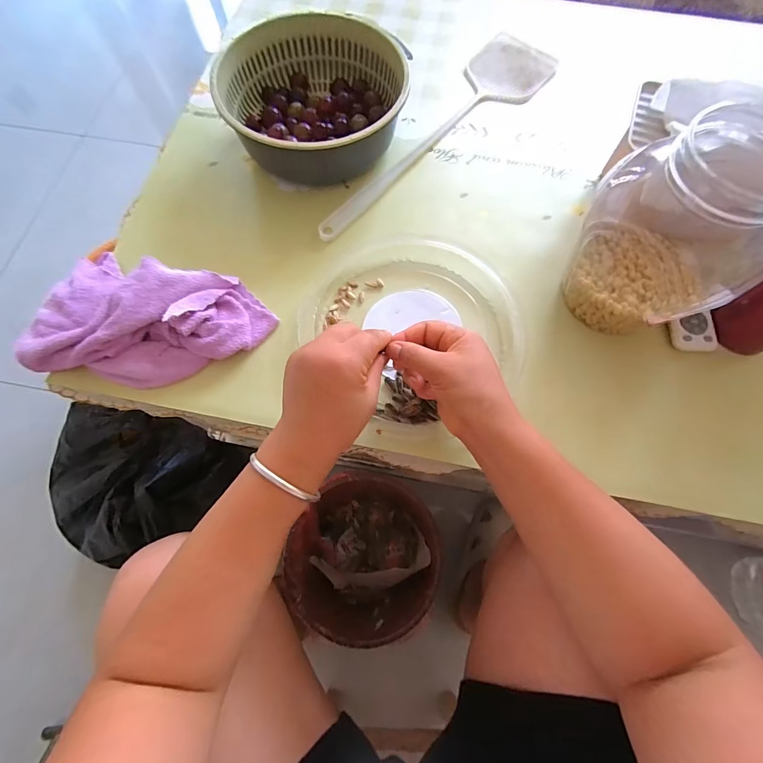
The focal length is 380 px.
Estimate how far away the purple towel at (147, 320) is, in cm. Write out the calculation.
Edges: (42, 303), (267, 336)
Physical span ≈ 23.2 cm
Span in the image = √((267 - 42)² + (336 - 303)²) = 227 px
Distance = focal length × physical span / span in the image = 380 × 23.2 / 227 = 38.8 cm
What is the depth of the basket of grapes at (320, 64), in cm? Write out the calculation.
Edges: (210, 91), (409, 91)
Physical span ≈ 24.5 cm
Span in the image = 409 - 210 = 199 px
Distance = focal length × physical span / span in the image = 380 × 24.5 / 199 = 46.8 cm
